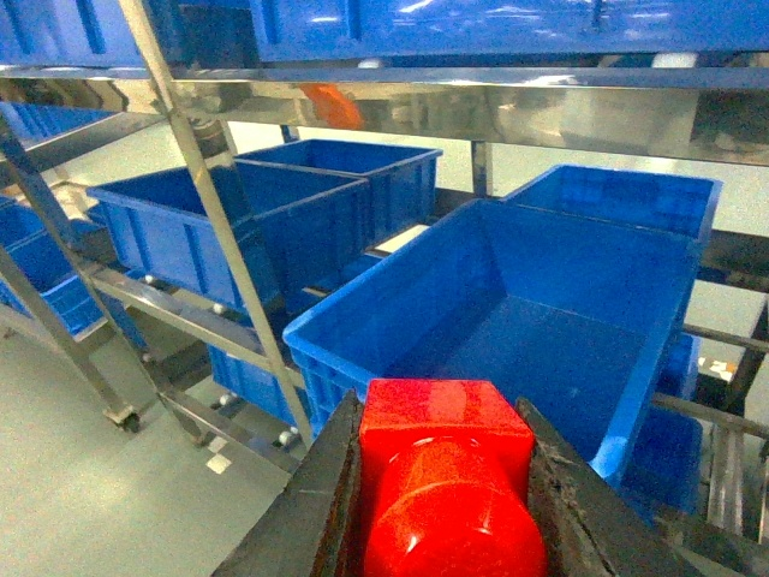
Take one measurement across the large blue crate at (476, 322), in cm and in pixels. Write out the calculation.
Physical size ≈ 33.8 cm
Endpoints: (337, 292), (661, 363)
Size in pixels = sqrt((661 - 337)^2 + (363 - 292)^2) = 332 px
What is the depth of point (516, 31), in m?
0.337
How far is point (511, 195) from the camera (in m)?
0.876
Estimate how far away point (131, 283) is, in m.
1.002
